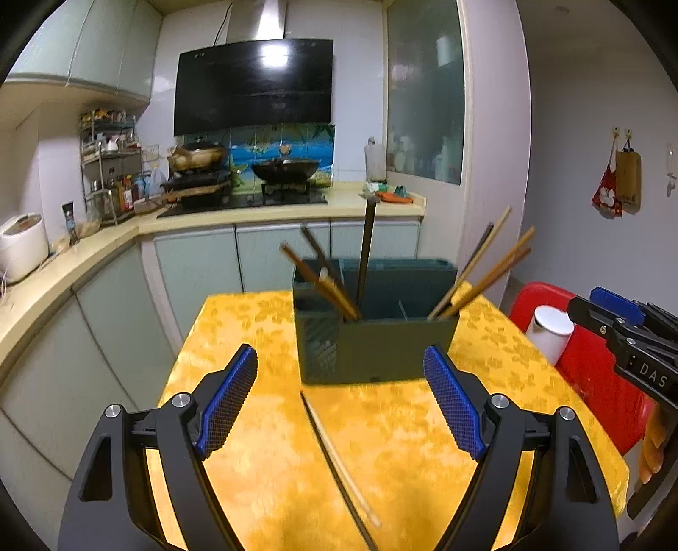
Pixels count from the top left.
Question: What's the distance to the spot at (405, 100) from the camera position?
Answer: Somewhere near 40.9 inches.

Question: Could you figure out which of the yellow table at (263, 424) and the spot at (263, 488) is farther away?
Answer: It would be the yellow table at (263, 424).

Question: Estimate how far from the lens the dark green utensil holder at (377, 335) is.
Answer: Estimated at 12.1 inches.

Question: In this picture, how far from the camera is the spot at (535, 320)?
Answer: Maybe 21.1 inches.

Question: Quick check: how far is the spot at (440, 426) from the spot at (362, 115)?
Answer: 59.9 inches

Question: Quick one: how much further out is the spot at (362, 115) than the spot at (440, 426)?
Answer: Depth difference is 39.5 inches.

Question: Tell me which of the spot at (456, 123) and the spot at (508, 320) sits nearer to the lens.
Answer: The spot at (508, 320).

